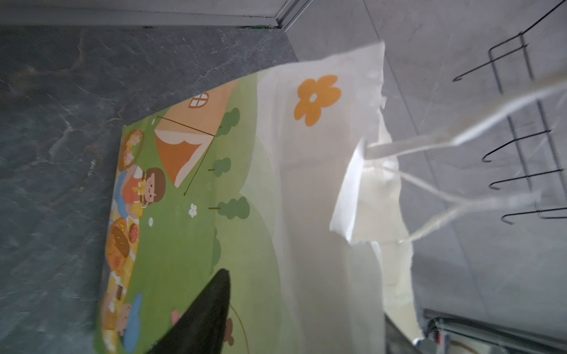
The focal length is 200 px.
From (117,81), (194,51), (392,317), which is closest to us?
(392,317)

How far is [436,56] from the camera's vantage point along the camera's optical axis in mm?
415

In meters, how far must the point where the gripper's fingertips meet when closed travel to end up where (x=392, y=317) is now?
0.064

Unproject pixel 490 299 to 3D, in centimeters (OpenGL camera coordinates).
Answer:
(58.0, -34.9, -55.4)

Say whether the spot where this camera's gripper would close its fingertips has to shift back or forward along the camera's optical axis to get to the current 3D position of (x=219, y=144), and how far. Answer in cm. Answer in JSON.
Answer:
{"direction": "forward", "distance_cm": 4.1}

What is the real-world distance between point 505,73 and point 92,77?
0.661m

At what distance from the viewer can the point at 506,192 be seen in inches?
17.09

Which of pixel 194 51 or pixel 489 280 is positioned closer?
pixel 194 51

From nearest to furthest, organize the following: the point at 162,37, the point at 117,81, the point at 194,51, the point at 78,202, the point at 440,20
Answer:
the point at 78,202, the point at 117,81, the point at 162,37, the point at 194,51, the point at 440,20

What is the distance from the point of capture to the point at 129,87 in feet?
0.875

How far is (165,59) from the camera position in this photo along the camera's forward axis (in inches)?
12.03

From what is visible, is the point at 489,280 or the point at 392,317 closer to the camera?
the point at 392,317

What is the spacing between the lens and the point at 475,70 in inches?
15.33

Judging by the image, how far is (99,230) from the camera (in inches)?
8.60

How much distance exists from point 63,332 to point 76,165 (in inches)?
5.98

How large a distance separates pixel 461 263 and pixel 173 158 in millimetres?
766

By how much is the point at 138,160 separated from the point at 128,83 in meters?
0.141

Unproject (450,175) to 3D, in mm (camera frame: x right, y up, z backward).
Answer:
(415, -21, -491)

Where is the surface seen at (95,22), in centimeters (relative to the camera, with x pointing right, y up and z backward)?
(-24.7, 17.7, -26.0)

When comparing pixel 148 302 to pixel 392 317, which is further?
pixel 148 302

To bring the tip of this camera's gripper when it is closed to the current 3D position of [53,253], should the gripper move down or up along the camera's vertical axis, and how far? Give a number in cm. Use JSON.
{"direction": "down", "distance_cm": 2.9}

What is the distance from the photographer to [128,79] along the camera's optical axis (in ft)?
0.878

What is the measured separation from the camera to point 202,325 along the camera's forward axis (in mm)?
65

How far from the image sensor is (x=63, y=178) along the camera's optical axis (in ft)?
0.686

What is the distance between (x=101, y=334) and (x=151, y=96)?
261mm

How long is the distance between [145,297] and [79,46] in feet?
0.940

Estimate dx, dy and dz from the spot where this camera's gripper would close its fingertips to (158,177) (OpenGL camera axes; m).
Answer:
(-0.104, 0.042, -0.074)
